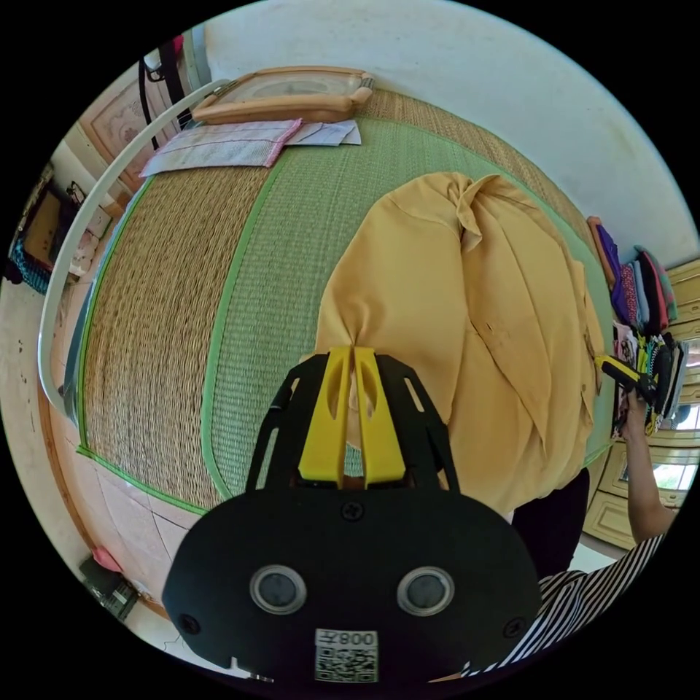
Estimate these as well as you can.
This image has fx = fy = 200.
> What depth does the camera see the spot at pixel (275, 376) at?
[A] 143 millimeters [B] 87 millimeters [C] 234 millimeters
[C]
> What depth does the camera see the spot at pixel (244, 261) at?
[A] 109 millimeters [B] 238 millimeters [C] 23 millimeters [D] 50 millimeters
[B]
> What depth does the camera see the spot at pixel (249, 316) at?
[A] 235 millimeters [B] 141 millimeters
[A]
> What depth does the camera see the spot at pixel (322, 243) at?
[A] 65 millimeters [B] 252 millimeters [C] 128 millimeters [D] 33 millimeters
[B]
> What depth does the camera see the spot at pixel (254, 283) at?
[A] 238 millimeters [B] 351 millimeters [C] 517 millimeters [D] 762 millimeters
[A]
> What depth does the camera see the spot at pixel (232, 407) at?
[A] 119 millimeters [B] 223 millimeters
[B]
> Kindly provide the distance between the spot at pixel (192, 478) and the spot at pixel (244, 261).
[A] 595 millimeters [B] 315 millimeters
[B]
